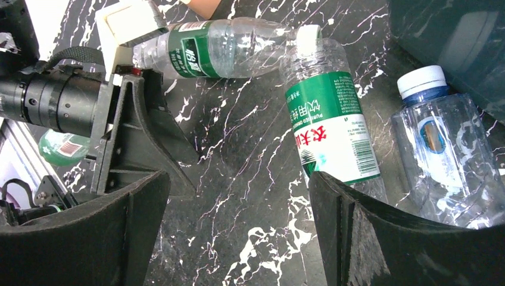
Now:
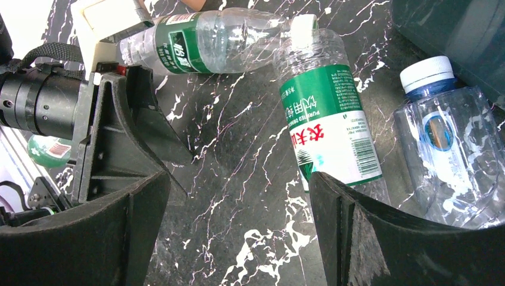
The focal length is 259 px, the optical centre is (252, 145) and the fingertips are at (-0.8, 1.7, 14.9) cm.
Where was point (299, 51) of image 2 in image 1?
[304, 59]
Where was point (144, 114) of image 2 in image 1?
[154, 115]
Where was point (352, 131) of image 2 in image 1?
[353, 133]
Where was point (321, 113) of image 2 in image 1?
[324, 116]
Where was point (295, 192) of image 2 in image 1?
[297, 191]
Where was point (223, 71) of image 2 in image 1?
[231, 76]
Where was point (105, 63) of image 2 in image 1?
[123, 65]
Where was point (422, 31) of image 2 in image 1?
[418, 42]
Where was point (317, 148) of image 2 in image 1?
[320, 148]
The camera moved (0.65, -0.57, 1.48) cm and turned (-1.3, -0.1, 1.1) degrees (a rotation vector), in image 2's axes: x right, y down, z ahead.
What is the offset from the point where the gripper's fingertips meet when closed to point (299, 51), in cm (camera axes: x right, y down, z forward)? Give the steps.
Same point in image 1: (304, 59)
Lens distortion: small
Corrected for the turn = (304, 59) rotated by (1.3, 0.1, -1.1) degrees = (303, 51)
Shift in x = 303 - 299 = 4 px, too small to triangulate
Depth by eye ≈ 20.9 cm
Right of the camera = (x - centre x) · depth / focal length = (299 - 252) · 20.9 / 259 = 3.8 cm
Down from the camera = (y - centre y) · depth / focal length = (51 - 145) · 20.9 / 259 = -7.6 cm
From the fingertips = (right, down, depth) - fingertips = (3.8, -7.6, 20.9) - (-0.8, 1.7, 14.9) = (4.6, -9.3, 6.0) cm
Between the fingers? no
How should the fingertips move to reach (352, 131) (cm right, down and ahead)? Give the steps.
Same point in image 1: (353, 133)
Lens distortion: small
Corrected for the turn = (353, 133) rotated by (1.3, 0.1, -1.1) degrees = (353, 125)
Shift in y = 125 - 131 = -6 px, too small to triangulate
Depth by eye ≈ 19.1 cm
Right of the camera = (x - centre x) · depth / focal length = (352 - 252) · 19.1 / 259 = 7.4 cm
Down from the camera = (y - centre y) · depth / focal length = (131 - 145) · 19.1 / 259 = -1.0 cm
From the fingertips = (right, down, depth) - fingertips = (7.4, -1.0, 19.1) - (-0.8, 1.7, 14.9) = (8.2, -2.7, 4.2) cm
Between the fingers? no
